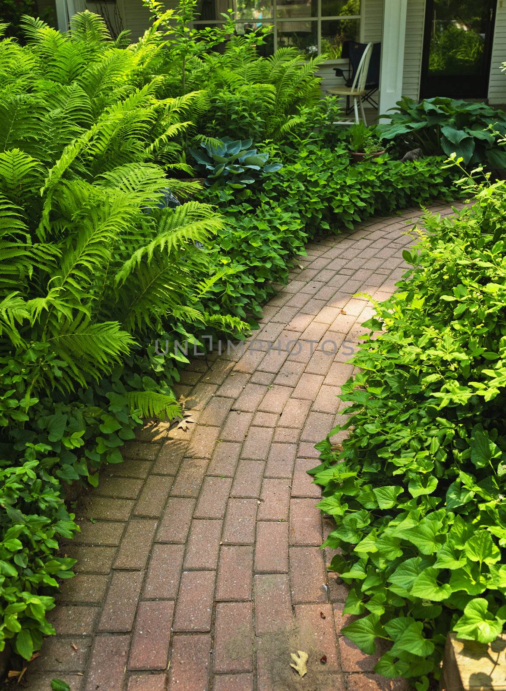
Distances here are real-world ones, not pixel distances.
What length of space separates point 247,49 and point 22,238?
17.6 ft

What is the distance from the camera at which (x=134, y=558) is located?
7.79 ft

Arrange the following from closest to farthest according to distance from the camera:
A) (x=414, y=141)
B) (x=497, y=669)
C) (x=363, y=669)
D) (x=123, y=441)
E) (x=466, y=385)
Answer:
1. (x=497, y=669)
2. (x=363, y=669)
3. (x=466, y=385)
4. (x=123, y=441)
5. (x=414, y=141)

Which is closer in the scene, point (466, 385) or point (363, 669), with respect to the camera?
point (363, 669)

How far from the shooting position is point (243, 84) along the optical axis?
6223 millimetres

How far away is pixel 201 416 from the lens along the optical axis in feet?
10.5

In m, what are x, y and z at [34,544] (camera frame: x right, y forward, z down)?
(-0.73, 2.07, 0.67)

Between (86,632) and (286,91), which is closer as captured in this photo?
(86,632)

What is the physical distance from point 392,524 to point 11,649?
4.28 ft

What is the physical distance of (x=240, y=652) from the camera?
79.6 inches

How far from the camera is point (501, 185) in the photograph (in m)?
3.06

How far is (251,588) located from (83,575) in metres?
0.63

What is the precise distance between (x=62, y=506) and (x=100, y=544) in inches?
9.6

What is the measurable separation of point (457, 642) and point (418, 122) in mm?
6501

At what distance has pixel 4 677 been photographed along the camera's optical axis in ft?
6.28

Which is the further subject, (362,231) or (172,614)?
(362,231)

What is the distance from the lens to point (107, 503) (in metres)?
2.63

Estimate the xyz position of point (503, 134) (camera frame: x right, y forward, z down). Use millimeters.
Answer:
(2657, 6520, -2240)

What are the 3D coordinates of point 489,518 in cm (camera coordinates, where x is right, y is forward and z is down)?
(76, 197, 55)

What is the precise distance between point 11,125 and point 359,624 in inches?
98.3

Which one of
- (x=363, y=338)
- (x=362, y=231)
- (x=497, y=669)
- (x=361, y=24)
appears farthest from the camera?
(x=361, y=24)

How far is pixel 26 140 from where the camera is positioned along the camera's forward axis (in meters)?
2.87

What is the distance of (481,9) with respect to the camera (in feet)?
30.3
